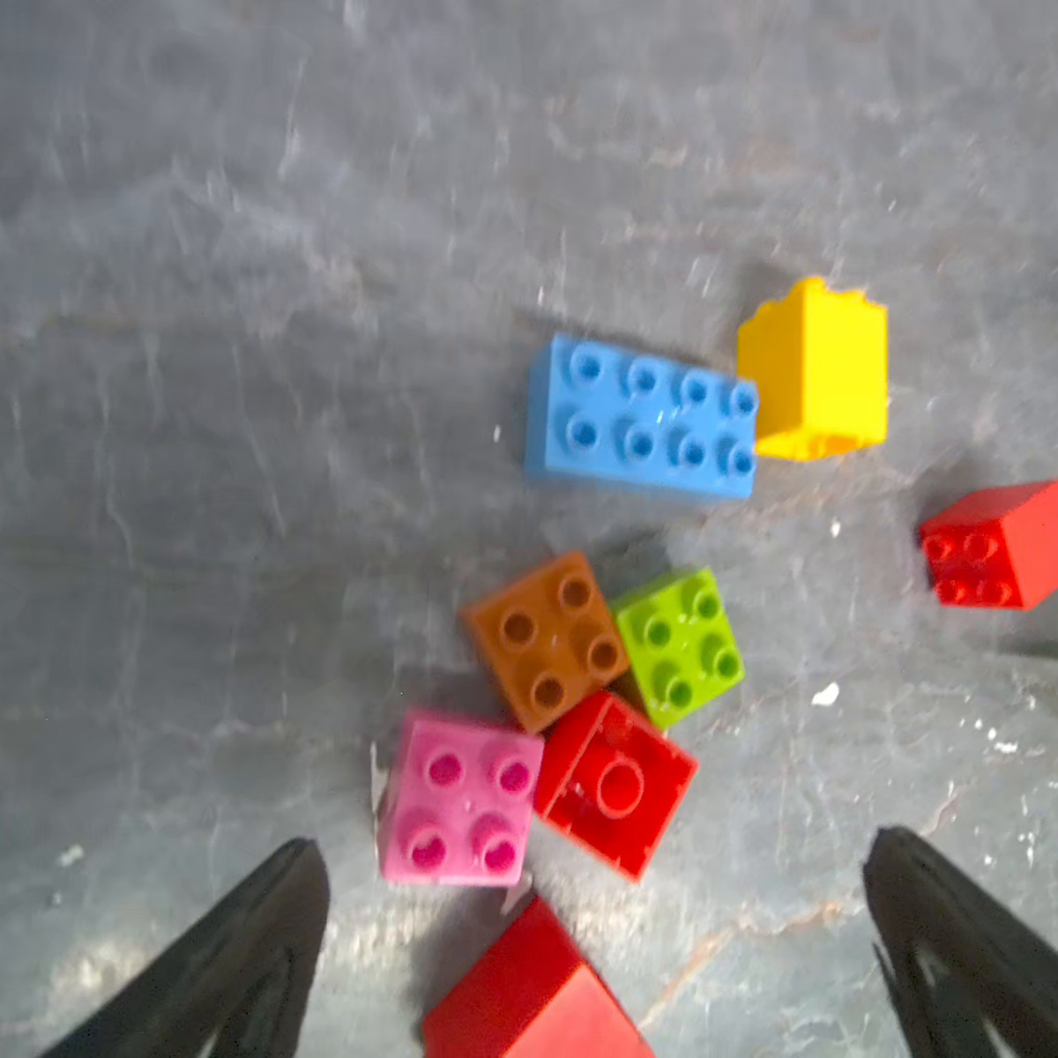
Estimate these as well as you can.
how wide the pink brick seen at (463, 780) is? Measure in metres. 0.033 m.
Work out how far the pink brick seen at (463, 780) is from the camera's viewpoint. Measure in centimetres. 13.0 cm.
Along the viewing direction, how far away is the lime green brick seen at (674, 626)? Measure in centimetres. 15.8 cm.
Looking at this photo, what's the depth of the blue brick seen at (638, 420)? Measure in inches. 6.1 in.
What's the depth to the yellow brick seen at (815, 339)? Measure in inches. 6.6 in.
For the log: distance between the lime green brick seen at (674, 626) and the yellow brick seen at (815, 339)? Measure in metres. 0.086 m.
